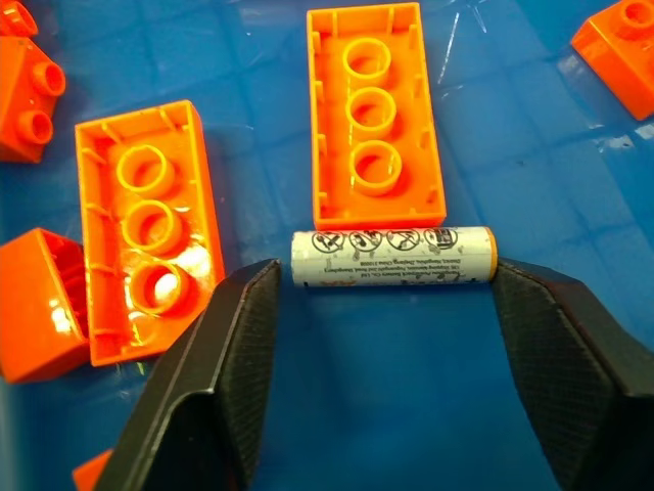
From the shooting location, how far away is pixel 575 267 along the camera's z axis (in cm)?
10.7

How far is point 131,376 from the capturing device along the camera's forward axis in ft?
0.33

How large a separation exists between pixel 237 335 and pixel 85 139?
7.9 centimetres

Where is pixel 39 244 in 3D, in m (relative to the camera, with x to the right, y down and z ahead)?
(-0.068, 0.000, 0.096)

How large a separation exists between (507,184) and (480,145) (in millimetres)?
14

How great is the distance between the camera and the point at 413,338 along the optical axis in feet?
0.33

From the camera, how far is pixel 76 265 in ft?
0.33

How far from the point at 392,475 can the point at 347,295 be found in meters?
0.04

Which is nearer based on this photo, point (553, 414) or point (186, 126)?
point (553, 414)

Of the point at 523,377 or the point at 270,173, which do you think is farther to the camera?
the point at 270,173

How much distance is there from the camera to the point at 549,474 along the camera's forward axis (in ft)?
0.29

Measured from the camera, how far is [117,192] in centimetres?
10.8

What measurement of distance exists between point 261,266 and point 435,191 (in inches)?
1.89

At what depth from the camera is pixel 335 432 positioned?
0.316 ft

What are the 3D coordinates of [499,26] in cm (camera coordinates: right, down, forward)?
(5.7, -7.1, 12.8)

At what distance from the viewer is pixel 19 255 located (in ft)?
0.31

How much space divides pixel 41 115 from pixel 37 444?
89 mm

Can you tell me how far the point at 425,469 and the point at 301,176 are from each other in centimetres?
8.0

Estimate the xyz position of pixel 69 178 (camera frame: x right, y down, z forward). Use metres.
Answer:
(-0.074, -0.020, 0.117)

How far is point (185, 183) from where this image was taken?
109 mm
